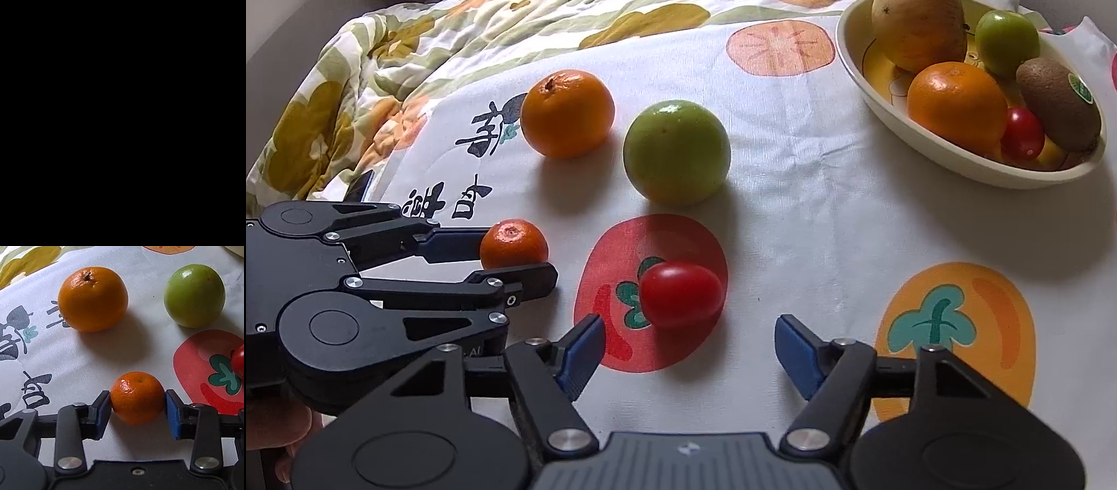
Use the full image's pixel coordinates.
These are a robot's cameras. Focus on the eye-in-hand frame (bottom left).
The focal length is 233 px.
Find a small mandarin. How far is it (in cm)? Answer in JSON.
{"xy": [137, 397], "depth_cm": 13.4}
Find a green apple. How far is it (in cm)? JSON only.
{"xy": [194, 296], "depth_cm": 17.4}
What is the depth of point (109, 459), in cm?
14.7
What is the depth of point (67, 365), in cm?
19.1
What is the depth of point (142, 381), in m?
0.140
